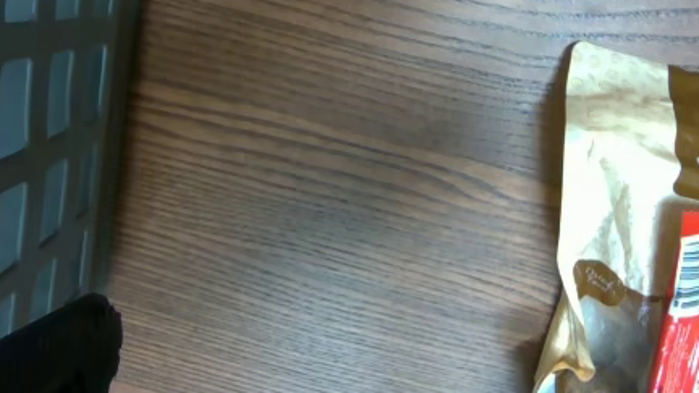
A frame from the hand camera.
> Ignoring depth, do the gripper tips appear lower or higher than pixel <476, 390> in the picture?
higher
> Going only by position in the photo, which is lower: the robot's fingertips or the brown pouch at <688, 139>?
the robot's fingertips
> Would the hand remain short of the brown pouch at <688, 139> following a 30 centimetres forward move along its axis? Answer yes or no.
no
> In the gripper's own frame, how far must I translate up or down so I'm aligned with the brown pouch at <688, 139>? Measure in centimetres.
2.1 centimetres down
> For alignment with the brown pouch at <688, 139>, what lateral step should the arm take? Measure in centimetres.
11.6 centimetres to the right
